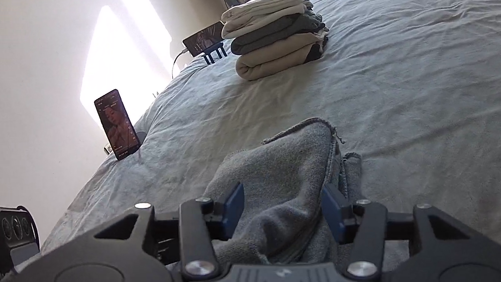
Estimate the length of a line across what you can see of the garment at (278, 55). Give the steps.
Actual size ≈ 20.0 cm
Endpoints: (236, 71), (324, 39)
Size in pixels = √((324 − 236)² + (71 − 39)²) = 94 px
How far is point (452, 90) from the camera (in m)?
0.28
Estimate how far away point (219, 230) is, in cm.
9.3
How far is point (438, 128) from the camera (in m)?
0.25
